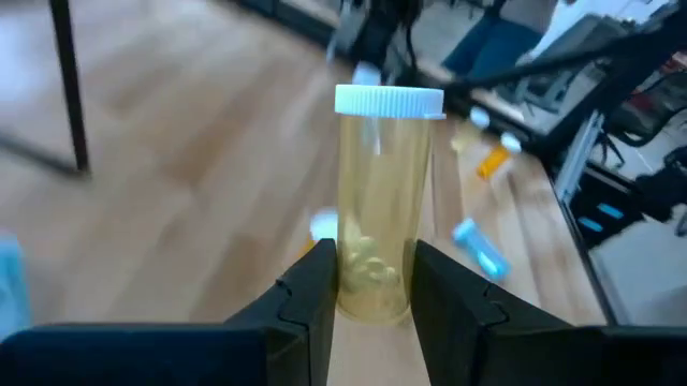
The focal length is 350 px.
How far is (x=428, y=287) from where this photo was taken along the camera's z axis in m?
0.08

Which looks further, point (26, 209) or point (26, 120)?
point (26, 120)

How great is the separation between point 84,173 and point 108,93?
102 millimetres

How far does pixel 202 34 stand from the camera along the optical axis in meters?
0.44

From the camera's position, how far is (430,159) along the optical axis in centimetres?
45.8

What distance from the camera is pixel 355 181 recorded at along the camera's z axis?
0.300 feet

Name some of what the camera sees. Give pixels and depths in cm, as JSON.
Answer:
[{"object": "yellow medicine bottle", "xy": [382, 193], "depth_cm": 9.0}]

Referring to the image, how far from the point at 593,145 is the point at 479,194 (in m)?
0.26

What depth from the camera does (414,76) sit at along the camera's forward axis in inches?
22.10

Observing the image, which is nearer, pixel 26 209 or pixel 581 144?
pixel 26 209

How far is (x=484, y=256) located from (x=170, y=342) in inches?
14.11

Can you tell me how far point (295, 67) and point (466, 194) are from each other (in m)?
0.28

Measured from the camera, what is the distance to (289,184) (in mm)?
324

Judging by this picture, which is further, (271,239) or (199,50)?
(199,50)

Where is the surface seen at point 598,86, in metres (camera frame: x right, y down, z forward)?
(0.380, -0.165, 0.518)

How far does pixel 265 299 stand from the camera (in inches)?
2.63

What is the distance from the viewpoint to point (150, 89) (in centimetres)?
33.3

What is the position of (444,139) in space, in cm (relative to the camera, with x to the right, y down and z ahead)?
(14.5, -8.2, 50.9)
